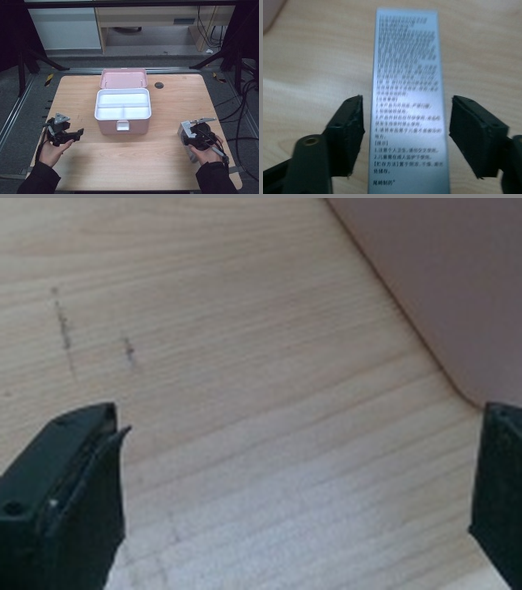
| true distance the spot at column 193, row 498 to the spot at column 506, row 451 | 11.4 cm |
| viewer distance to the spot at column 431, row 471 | 19.7 cm |
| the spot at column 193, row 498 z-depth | 18.9 cm |
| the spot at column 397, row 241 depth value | 21.4 cm |
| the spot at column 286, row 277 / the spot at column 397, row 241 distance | 4.3 cm |
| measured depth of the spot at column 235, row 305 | 22.6 cm |
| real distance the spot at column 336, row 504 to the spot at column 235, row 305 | 8.3 cm |
